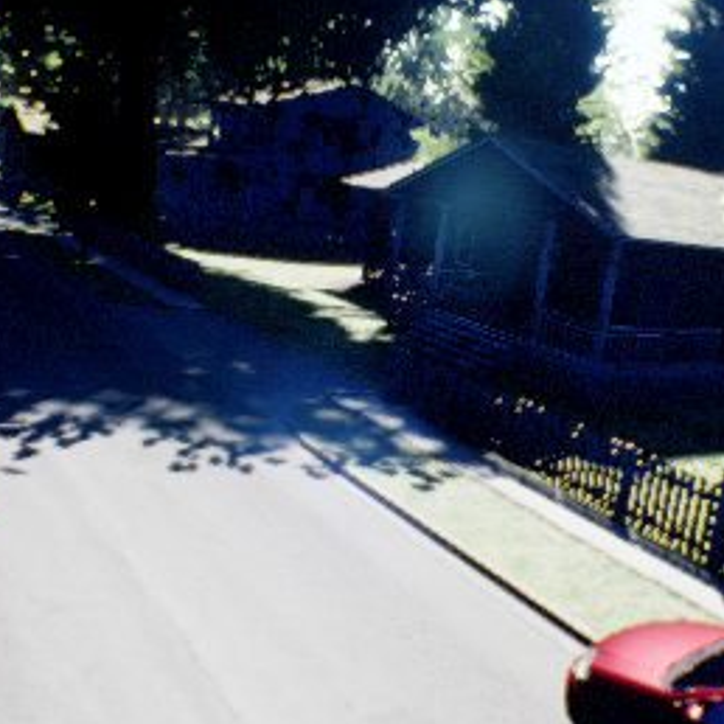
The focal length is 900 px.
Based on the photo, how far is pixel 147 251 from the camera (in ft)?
117

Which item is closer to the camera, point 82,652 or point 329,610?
point 82,652

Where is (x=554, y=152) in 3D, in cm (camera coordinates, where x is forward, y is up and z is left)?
(2617, 627, -580)

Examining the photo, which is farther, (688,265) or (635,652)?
(688,265)

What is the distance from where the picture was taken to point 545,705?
30.9 ft

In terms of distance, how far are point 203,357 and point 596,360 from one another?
10021mm

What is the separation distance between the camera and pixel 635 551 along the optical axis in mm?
13540

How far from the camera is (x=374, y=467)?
52.1 feet

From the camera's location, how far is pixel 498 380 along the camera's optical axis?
81.1ft

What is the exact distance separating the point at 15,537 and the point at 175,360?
10.5 meters

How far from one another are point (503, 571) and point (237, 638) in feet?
13.1

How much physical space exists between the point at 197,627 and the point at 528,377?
16646 millimetres

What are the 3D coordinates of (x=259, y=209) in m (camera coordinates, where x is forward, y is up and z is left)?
(53.20, 9.16, 5.86)

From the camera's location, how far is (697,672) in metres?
8.08

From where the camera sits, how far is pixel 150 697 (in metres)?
8.82

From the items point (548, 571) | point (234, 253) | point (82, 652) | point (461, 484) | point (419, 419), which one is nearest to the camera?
point (82, 652)

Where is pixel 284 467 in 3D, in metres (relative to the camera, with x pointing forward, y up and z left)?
(15.68, -1.78, 1.27)

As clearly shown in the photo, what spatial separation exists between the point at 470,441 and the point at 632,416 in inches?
244

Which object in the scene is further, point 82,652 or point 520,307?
point 520,307

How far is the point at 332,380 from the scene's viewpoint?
22.2 m

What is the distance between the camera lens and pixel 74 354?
21.4 m

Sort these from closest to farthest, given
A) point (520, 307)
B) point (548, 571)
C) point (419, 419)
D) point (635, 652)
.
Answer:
1. point (635, 652)
2. point (548, 571)
3. point (419, 419)
4. point (520, 307)

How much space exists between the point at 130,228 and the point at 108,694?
35237 mm
